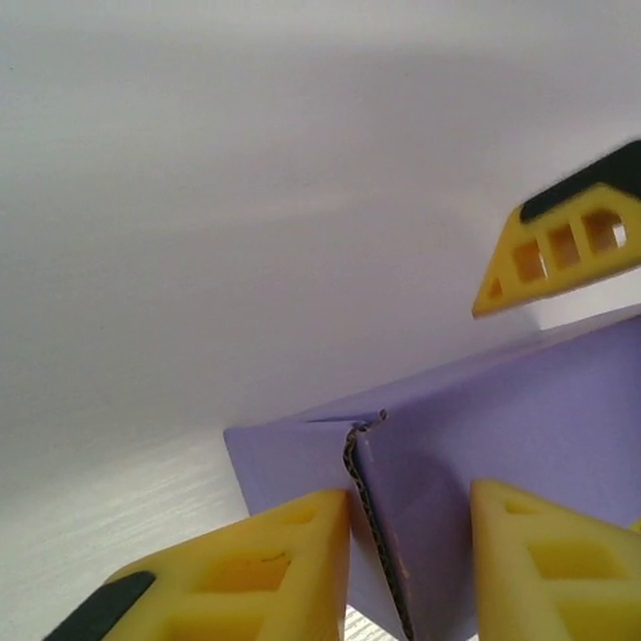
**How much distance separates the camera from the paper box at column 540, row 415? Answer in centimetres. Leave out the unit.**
10.6

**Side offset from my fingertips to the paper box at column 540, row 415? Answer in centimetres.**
right by 2.8

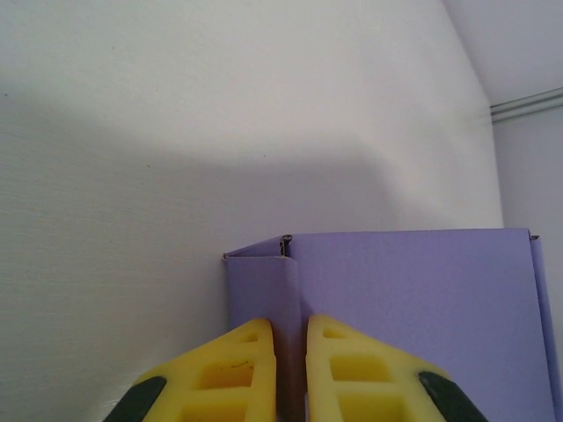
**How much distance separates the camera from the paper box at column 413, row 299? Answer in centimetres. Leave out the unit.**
11.4

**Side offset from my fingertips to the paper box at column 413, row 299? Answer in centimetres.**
right by 4.2

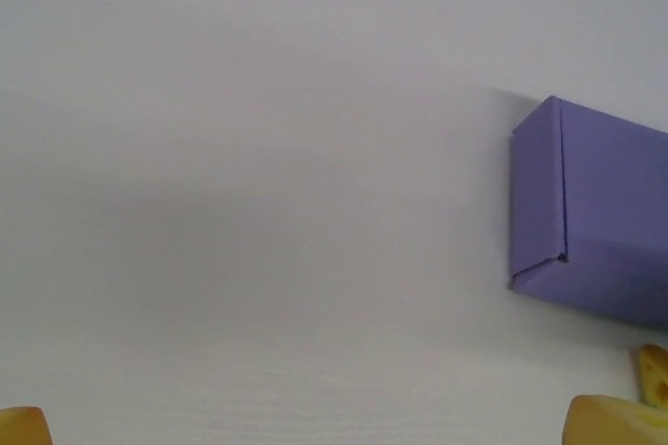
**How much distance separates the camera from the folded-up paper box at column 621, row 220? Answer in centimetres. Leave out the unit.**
26.0

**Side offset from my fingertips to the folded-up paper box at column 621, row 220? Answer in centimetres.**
right by 16.5

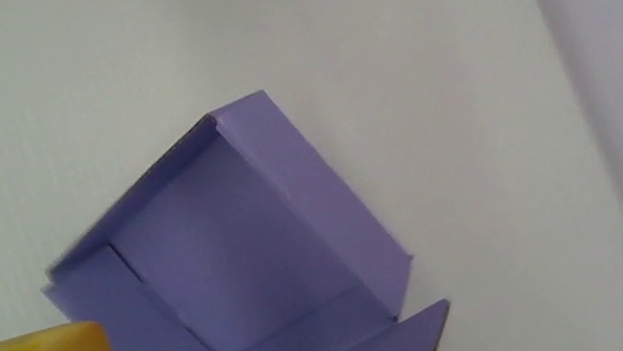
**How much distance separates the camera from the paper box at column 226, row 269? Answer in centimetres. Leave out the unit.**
30.8

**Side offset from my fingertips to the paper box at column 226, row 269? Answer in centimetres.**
left by 8.2

